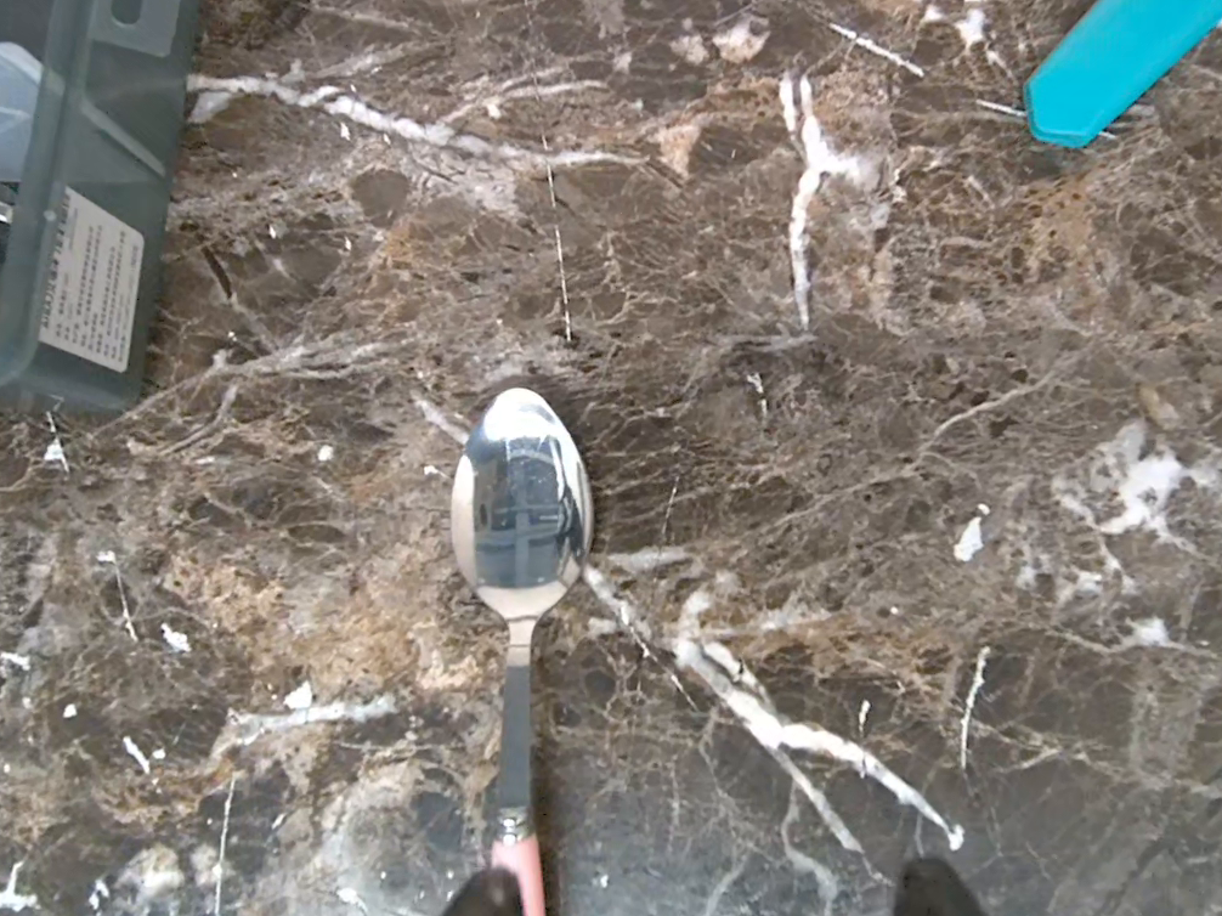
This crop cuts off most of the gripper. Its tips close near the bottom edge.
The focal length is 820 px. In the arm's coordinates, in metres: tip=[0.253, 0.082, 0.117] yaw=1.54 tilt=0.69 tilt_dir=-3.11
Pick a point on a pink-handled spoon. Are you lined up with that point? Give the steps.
Pink-handled spoon: at (526, 502)
Going straight down, the gripper lands at: (726, 765)
Error right in the picture ~ -0.047 m
Error up in the picture ~ 0.059 m
Picture right, in the arm's axes = (cos(yaw), sin(yaw)) = (cos(1.54), sin(1.54)) = (0.031, 1.000)
Picture up, in the arm's axes = (-sin(yaw), cos(yaw)) = (-1.000, 0.031)
Move = error right * picture right + error up * picture up = -0.047 * (0.031, 1.000) + 0.059 * (-1.000, 0.031) = (-0.060, -0.045) m
New position = tip + move = (0.253, 0.082) + (-0.060, -0.045) = (0.193, 0.037) m
Length of the move = sqrt((-0.060)**2 + (-0.045)**2) = 0.075 m
Lined up (within 0.02 m)? 0.075 >= 0.02, so no
